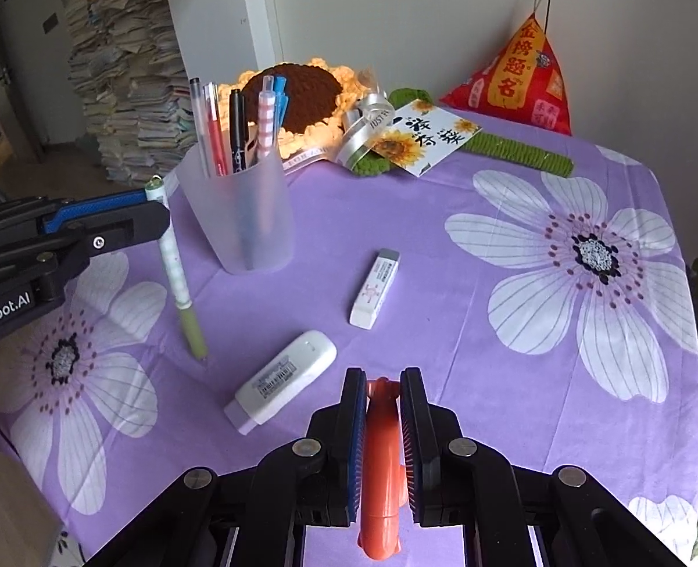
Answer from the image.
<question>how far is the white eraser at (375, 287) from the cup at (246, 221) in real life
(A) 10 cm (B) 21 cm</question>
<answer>A</answer>
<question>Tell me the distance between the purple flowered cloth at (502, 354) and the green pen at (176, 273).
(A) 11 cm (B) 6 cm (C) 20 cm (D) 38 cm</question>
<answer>C</answer>
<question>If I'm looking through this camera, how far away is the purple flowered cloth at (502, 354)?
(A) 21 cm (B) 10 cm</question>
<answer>A</answer>
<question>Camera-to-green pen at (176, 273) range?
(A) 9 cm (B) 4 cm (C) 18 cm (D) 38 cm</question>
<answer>C</answer>
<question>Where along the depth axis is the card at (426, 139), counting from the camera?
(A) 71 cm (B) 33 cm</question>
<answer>B</answer>
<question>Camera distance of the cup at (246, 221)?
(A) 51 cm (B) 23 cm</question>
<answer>B</answer>
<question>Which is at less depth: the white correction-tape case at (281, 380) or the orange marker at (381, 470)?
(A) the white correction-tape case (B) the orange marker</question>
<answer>B</answer>
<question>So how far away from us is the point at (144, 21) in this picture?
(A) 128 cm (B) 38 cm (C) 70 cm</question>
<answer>C</answer>
